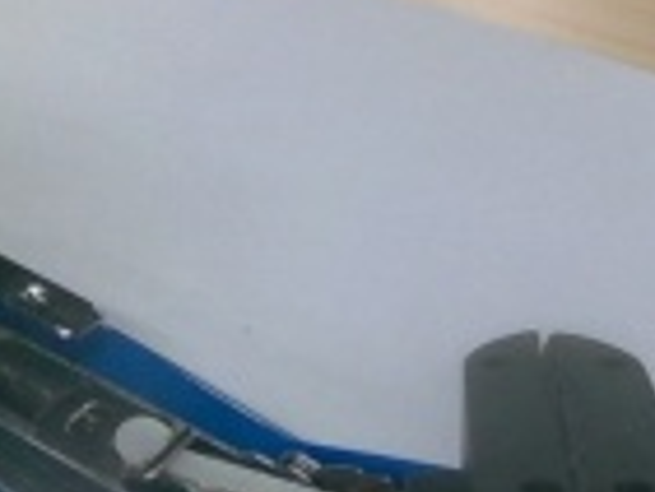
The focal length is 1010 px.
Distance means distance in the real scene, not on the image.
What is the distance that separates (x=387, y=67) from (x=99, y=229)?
0.096 meters

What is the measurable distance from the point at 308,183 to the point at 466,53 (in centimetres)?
7.5

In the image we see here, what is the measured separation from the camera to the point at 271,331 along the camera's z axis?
203 mm

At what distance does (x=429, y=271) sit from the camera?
0.215 m

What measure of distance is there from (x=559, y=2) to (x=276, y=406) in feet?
0.751

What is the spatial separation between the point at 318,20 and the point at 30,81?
81mm

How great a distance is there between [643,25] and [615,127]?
0.349 feet

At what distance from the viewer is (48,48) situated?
11.62 inches

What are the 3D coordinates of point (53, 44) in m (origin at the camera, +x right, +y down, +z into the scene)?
(-0.074, -0.055, 0.297)

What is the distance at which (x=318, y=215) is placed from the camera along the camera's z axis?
0.232 m

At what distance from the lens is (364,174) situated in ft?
0.801

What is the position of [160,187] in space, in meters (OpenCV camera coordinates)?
(-0.037, -0.013, 0.242)

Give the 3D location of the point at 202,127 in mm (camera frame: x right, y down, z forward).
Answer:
(-30, -29, 262)

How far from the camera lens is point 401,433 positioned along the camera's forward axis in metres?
0.180

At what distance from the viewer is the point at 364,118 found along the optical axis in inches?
10.38

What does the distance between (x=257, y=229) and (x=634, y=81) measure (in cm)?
11.7

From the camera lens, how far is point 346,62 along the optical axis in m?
0.285

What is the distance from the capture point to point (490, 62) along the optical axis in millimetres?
283
